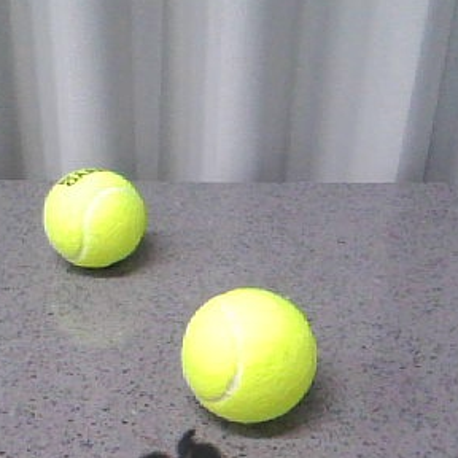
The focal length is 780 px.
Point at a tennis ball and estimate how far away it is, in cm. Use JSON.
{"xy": [250, 342], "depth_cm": 36.4}
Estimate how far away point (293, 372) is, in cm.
37.0
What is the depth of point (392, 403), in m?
0.411
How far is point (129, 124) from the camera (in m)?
0.676
